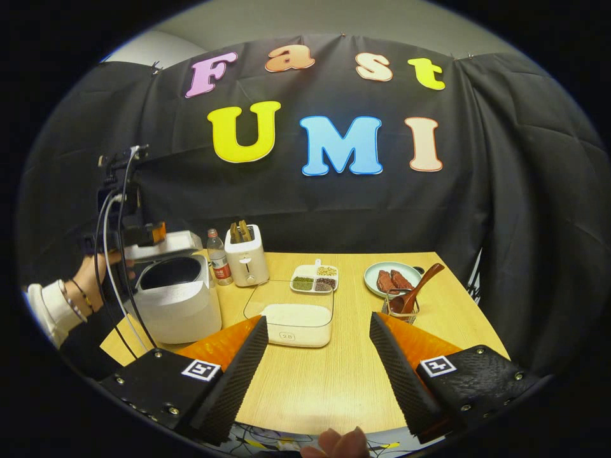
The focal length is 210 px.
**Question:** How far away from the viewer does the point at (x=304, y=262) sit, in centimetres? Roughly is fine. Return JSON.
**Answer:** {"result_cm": 79}

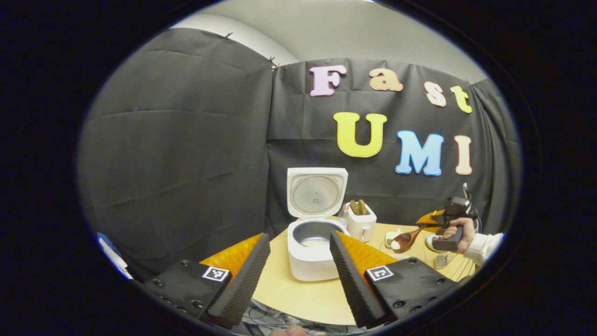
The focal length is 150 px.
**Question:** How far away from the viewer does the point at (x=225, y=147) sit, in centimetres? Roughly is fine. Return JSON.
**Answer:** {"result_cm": 83}

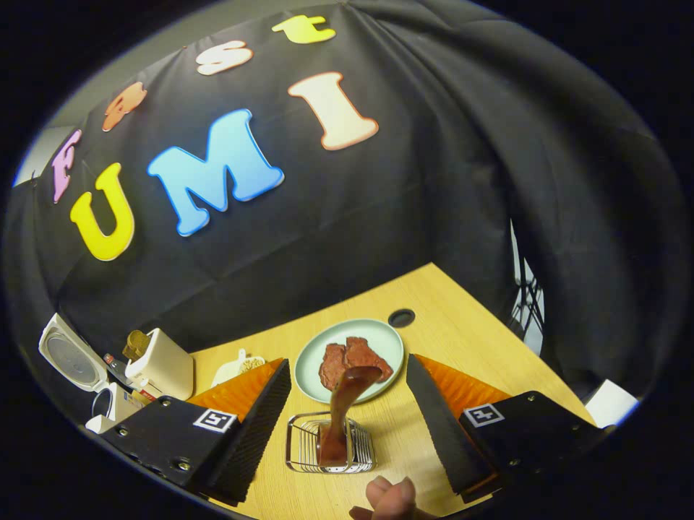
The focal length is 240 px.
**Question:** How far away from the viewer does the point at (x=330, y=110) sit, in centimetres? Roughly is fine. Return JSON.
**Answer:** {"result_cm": 50}

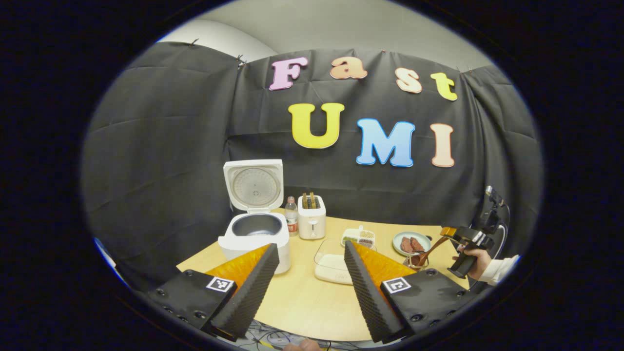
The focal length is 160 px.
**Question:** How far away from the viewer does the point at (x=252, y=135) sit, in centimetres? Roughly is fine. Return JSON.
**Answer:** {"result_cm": 105}

